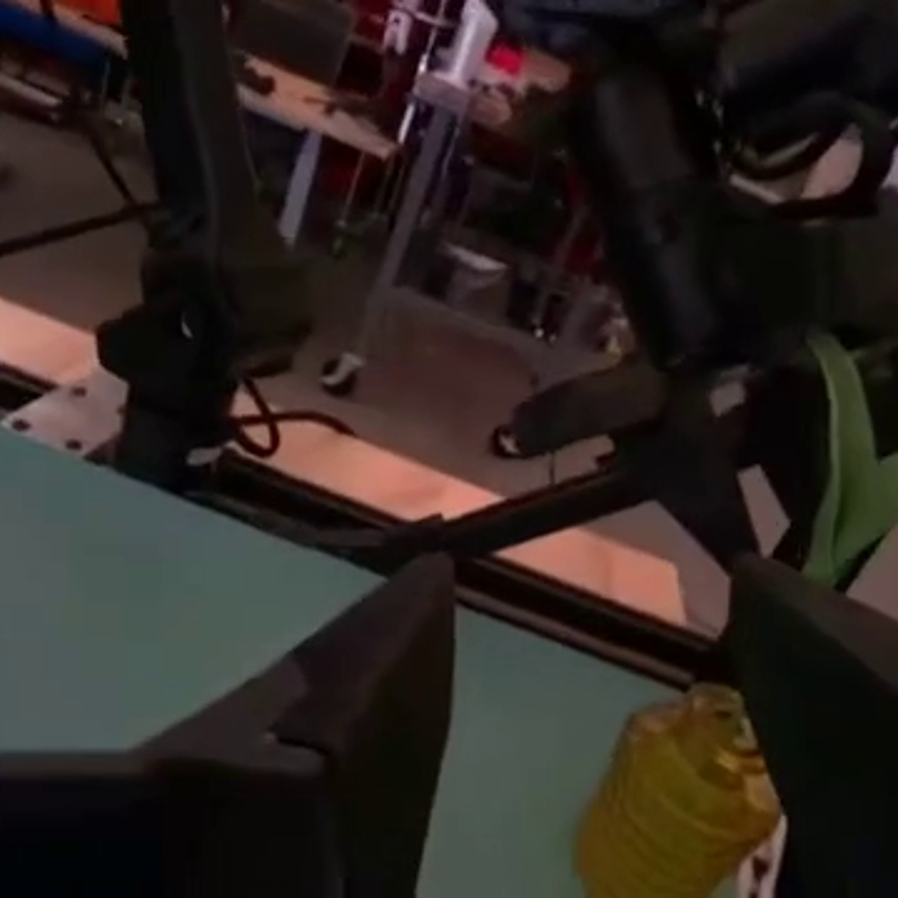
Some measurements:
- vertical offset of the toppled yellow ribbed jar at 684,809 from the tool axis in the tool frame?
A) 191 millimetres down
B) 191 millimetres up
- A
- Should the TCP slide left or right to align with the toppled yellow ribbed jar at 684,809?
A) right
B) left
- A
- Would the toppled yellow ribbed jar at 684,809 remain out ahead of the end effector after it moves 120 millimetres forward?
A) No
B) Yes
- B
